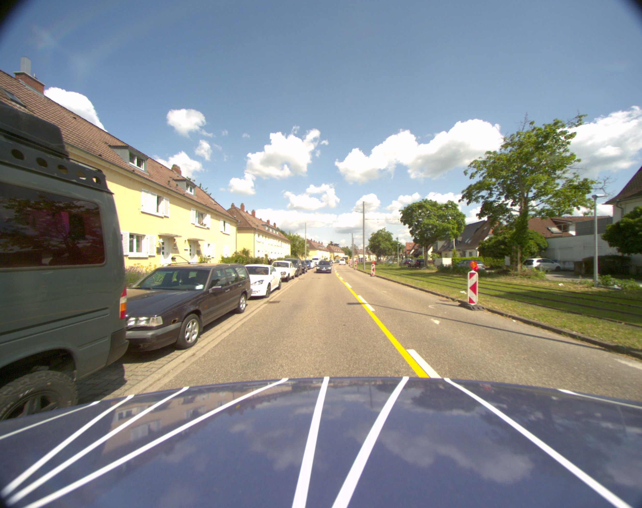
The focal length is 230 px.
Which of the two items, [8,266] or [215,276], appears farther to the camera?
[215,276]

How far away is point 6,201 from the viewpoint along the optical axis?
1773mm

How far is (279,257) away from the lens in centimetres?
4825

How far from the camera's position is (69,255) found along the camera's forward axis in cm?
242

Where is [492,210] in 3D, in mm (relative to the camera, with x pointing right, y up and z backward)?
(15208, 3838, -20480)

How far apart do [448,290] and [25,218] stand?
16.2 m

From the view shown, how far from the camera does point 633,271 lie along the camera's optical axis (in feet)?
62.6

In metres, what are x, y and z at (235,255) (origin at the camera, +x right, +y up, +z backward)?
(-10.60, -0.26, -29.39)

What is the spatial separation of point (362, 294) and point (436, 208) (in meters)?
27.6

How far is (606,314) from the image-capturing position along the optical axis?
8013mm

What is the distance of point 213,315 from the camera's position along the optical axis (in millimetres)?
5071

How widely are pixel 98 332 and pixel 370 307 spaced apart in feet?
25.8

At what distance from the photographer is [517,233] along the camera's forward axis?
1817 cm

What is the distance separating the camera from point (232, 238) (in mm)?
29149

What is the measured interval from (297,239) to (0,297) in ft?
233

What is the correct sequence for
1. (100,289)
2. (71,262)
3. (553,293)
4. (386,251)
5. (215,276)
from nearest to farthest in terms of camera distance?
(71,262) → (100,289) → (215,276) → (553,293) → (386,251)

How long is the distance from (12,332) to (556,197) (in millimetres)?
23803

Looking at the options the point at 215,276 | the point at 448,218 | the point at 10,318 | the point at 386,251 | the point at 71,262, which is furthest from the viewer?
the point at 386,251

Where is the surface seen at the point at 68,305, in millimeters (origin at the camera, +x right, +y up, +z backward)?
(-2183, -452, -2081)

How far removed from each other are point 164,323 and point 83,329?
1.51 metres

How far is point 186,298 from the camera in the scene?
15.3 ft

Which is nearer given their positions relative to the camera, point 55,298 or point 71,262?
point 55,298

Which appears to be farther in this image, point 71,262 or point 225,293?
point 225,293
